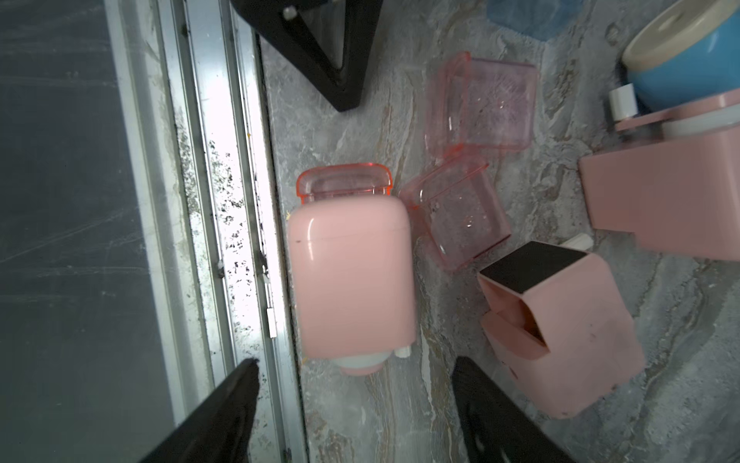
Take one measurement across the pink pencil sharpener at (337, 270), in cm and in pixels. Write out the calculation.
Real span ≈ 5.7 cm
Endpoints: (291, 275), (412, 264)
Span in the image = √((412 − 291)² + (275 − 264)²) = 121 px
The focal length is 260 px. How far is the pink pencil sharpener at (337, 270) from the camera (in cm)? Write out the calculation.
Depth = focal length × real span / span in the image = 260 × 5.7 / 121 = 12.2 cm
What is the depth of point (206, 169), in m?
0.175
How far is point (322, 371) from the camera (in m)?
0.193
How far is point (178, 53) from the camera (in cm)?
16.7
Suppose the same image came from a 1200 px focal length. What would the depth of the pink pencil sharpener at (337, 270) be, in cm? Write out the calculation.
Depth = focal length × real span / span in the image = 1200 × 5.7 / 121 = 56.5 cm
